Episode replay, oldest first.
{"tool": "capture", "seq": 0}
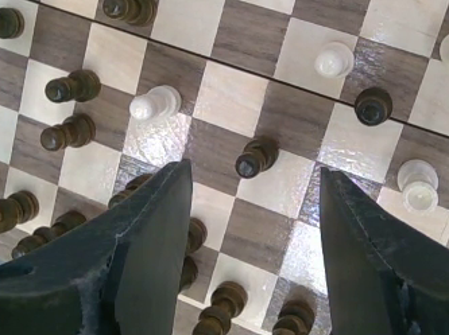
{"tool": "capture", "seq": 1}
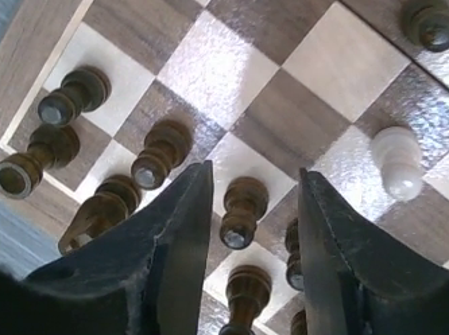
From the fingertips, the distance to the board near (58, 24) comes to 86 millimetres.
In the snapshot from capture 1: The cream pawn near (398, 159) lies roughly 45 millimetres from the fingertips.
